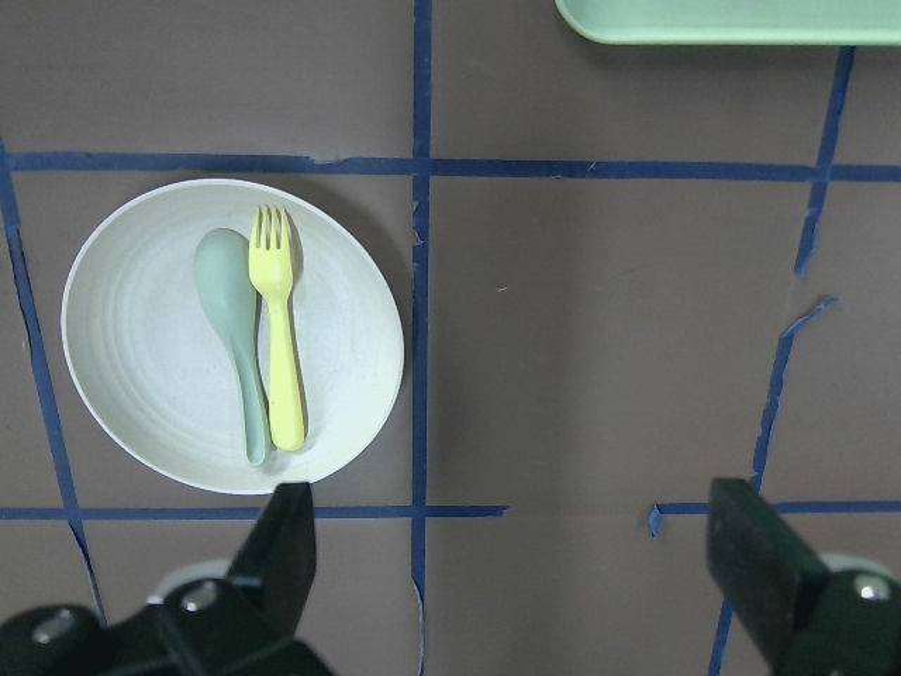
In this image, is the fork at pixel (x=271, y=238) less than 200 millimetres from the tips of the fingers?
Nope
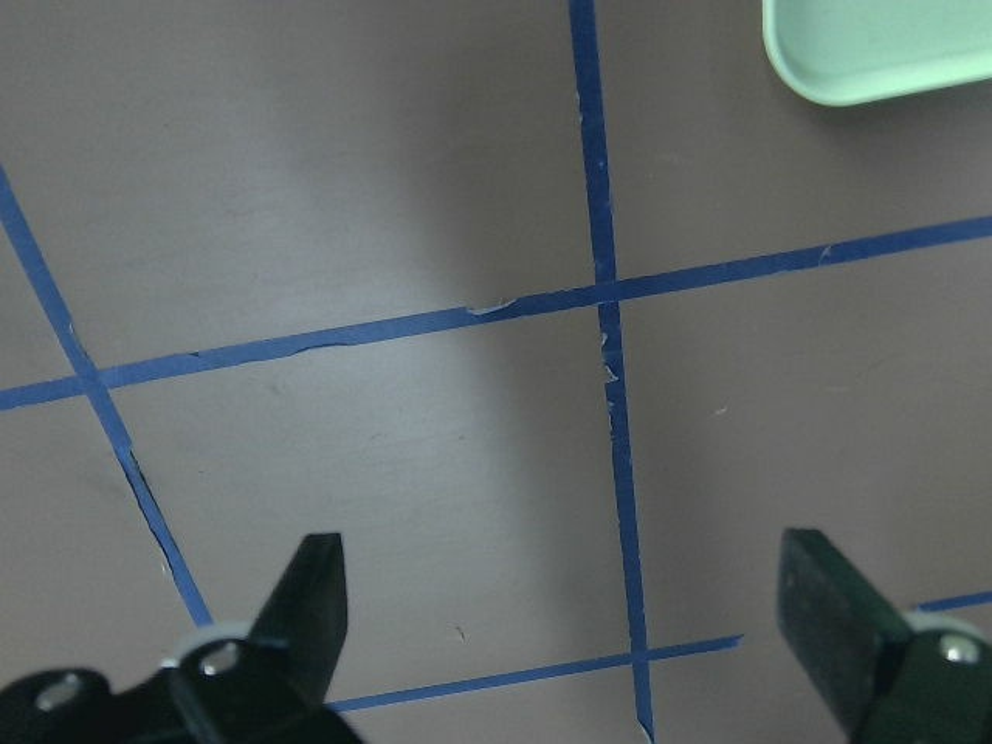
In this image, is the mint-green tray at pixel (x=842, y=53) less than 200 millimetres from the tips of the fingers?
Nope
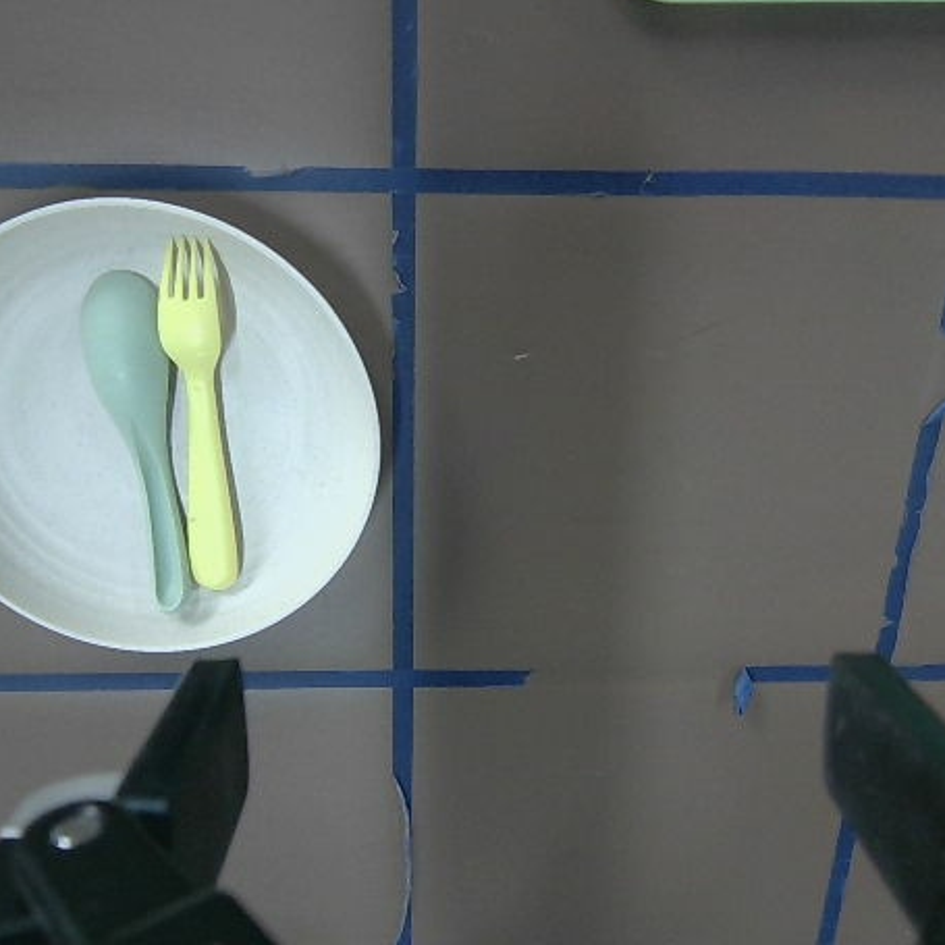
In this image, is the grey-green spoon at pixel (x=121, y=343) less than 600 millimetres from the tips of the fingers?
Yep
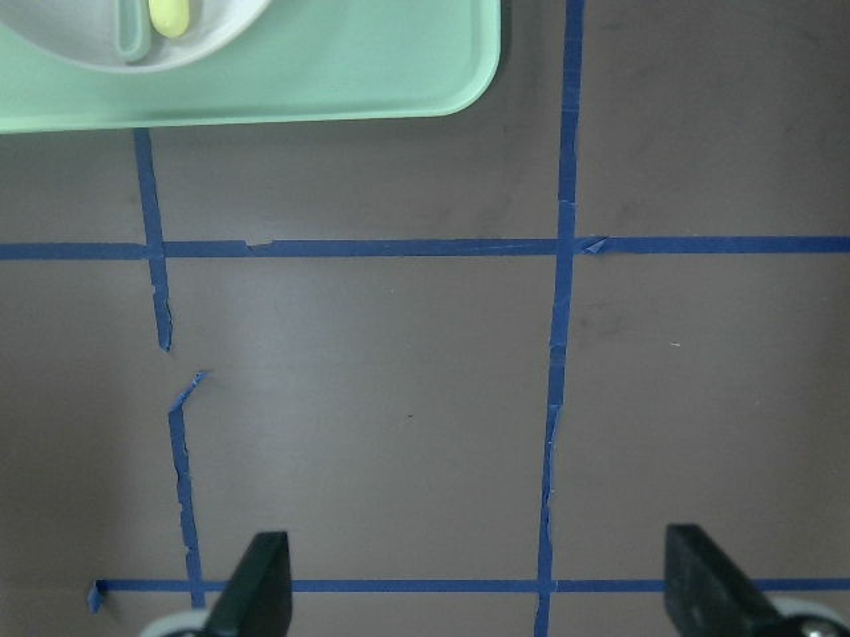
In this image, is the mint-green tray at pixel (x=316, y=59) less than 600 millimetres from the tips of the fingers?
Yep
